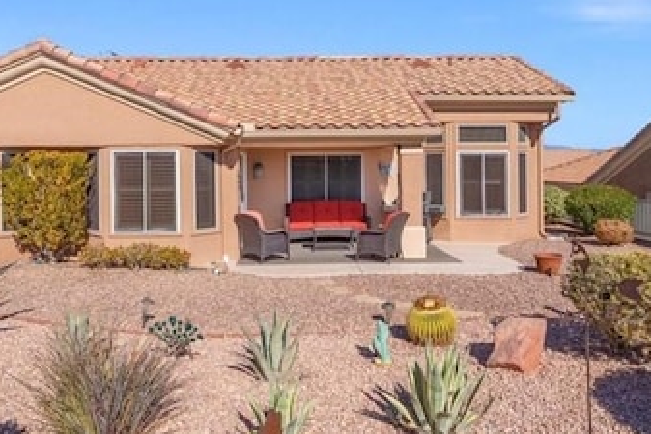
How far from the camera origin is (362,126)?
16.7m

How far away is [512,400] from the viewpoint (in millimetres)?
7131

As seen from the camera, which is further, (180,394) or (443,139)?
(443,139)

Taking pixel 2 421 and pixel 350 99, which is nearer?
pixel 2 421

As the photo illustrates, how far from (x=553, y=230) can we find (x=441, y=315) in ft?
54.2

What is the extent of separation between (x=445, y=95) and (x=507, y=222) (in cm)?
387

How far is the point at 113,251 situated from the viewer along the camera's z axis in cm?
1426

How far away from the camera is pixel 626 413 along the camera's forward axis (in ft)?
22.5

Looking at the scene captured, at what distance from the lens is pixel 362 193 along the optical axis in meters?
19.7

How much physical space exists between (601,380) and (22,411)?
5514 millimetres

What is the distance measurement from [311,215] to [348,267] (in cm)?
360

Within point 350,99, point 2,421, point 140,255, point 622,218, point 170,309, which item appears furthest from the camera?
point 622,218

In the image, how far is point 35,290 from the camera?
1177 cm

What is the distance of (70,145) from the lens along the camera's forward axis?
15053mm

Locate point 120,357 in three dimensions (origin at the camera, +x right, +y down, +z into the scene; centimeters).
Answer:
(-175, 120, 641)

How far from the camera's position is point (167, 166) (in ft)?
49.6

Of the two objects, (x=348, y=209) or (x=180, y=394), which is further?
(x=348, y=209)

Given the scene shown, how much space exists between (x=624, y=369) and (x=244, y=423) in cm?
417

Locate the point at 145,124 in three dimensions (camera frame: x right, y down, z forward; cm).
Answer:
(-368, -191, 1504)

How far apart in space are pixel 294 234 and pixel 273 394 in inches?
474

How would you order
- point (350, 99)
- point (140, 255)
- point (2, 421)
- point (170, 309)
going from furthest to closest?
point (350, 99), point (140, 255), point (170, 309), point (2, 421)

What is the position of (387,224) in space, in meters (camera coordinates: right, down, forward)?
(1.29, 0.14, 15.81)

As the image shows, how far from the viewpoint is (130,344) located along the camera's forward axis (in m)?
8.03
